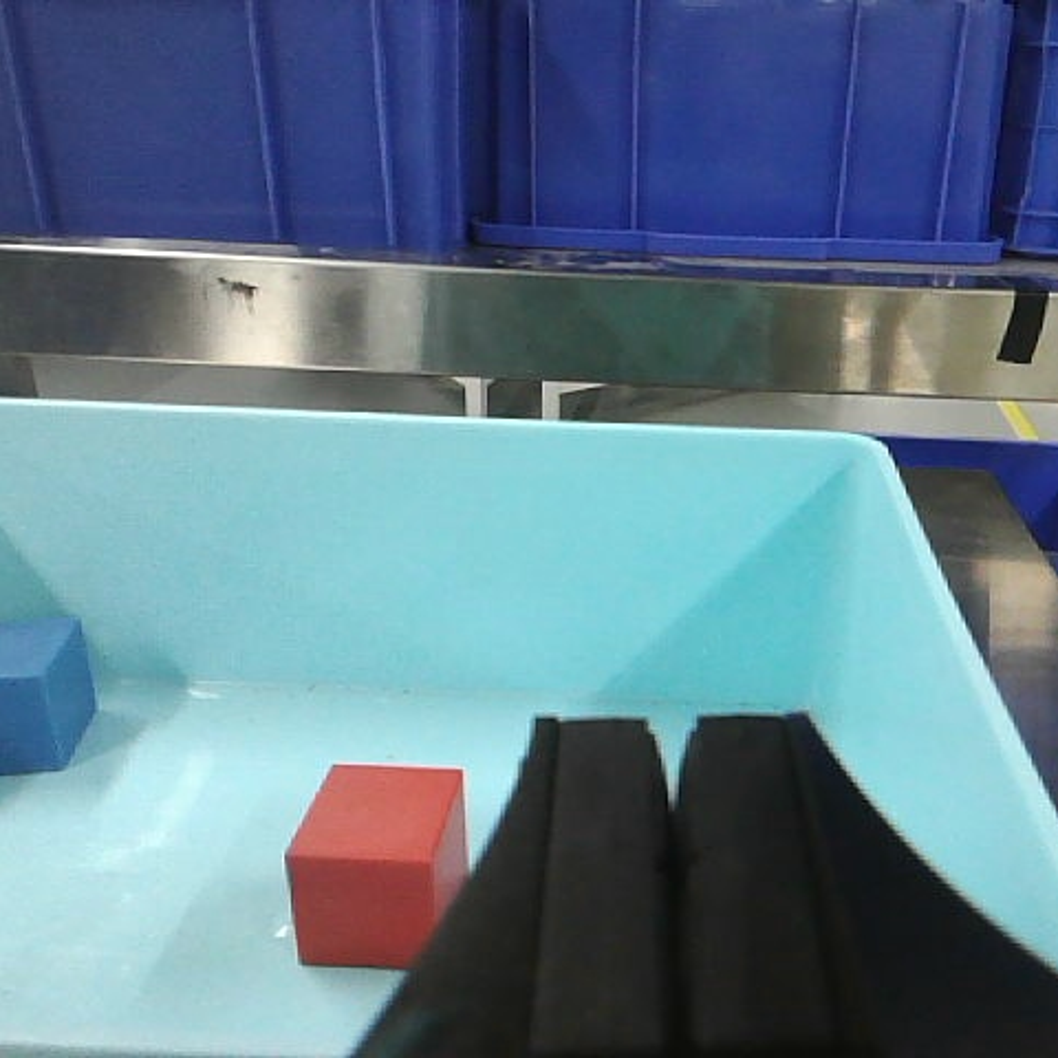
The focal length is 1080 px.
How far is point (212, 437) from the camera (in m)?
0.350
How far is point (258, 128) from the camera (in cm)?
60.1
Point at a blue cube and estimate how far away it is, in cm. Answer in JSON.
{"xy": [18, 697], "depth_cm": 32.1}
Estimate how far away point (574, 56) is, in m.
0.704
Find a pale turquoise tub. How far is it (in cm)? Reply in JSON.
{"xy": [514, 552], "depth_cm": 36.1}
